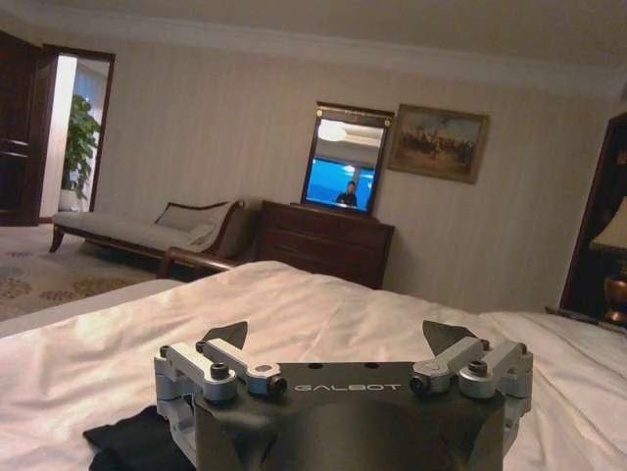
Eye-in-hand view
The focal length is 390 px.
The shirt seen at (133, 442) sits 1.5 feet from the camera.
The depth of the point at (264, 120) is 12.6 feet.
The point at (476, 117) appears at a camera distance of 11.4 feet.
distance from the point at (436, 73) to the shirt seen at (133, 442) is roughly 12.3 feet
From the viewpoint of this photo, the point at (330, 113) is 12.0 feet away.
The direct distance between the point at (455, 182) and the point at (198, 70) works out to 9.1 feet.
